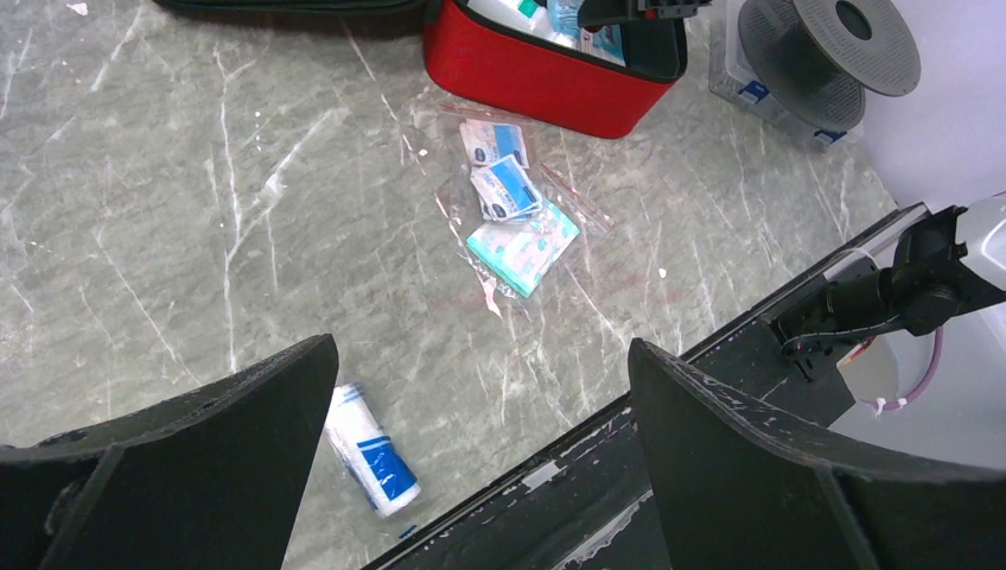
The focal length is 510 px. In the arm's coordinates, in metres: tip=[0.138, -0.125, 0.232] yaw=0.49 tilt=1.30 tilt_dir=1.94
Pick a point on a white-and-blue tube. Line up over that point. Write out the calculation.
White-and-blue tube: pixel (370, 449)
Going straight down, the gripper lands at: (372, 426)
Offset right in the image ≈ 0.000 m
Offset up in the image ≈ -0.013 m
Image right, in the arm's axes = (cos(yaw), sin(yaw)) = (cos(0.49), sin(0.49)) = (0.882, 0.471)
Image up, in the arm's axes = (-sin(yaw), cos(yaw)) = (-0.471, 0.882)
Move = offset right × image right + offset up × image up = 0.000 × (0.882, 0.471) + (-0.013) × (-0.471, 0.882) = (0.006, -0.011) m
New position = tip + move = (0.138, -0.125) + (0.006, -0.011) = (0.144, -0.136) m
Distance to move = √(0.006² + (-0.011)²) = 0.013 m
Lined up before moving (within 0.02 m)? 0.013 < 0.02, so yes
